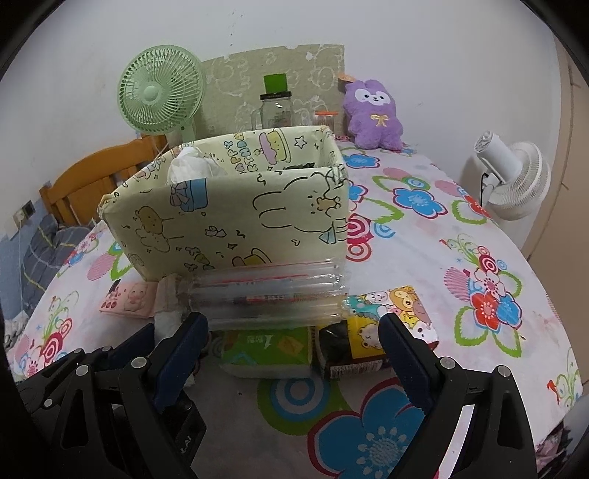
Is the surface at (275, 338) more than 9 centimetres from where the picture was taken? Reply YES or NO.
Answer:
YES.
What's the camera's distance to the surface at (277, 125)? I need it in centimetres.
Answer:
44.6 centimetres.
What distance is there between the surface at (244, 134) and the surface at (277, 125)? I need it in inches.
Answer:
10.1 inches.
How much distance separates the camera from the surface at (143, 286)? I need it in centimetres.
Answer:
18.3 centimetres.
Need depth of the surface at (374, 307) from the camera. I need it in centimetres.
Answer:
13.2 centimetres.
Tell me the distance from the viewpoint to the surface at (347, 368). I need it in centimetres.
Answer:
11.3 centimetres.
